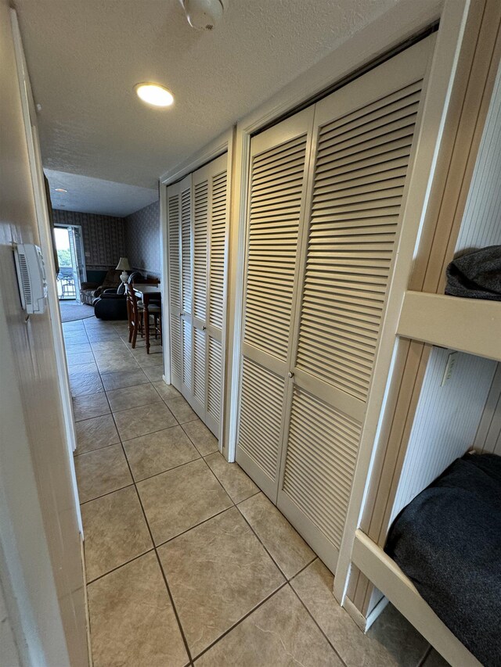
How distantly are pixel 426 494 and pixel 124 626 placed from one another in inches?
51.4

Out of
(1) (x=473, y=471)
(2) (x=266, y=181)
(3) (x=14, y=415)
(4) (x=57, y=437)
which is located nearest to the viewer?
(3) (x=14, y=415)

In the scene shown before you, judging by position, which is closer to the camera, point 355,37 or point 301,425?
point 355,37

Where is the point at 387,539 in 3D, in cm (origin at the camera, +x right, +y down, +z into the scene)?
(51, 77, 101)

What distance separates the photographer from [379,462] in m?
0.99

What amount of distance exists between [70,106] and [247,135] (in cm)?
94

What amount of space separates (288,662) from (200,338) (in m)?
1.85

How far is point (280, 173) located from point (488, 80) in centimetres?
82

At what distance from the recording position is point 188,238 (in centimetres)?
231

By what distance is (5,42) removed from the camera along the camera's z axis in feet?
2.09

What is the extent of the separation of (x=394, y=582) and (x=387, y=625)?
1.32 feet

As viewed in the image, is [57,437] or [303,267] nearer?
[57,437]

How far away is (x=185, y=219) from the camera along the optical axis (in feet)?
7.61

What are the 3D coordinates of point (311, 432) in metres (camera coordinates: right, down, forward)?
(0.30, 0.49, 1.34)

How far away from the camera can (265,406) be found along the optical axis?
64.7 inches

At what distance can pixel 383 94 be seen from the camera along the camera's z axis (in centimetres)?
91

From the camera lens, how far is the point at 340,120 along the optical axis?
3.49ft

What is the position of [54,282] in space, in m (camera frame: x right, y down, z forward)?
(-1.21, -0.32, 1.68)

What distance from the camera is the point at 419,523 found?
3.10ft

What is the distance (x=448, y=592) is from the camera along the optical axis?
81 cm

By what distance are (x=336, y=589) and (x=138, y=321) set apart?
3867 mm

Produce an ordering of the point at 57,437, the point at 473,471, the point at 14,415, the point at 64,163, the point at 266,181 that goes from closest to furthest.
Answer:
1. the point at 14,415
2. the point at 57,437
3. the point at 473,471
4. the point at 266,181
5. the point at 64,163

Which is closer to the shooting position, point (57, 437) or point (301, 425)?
point (57, 437)
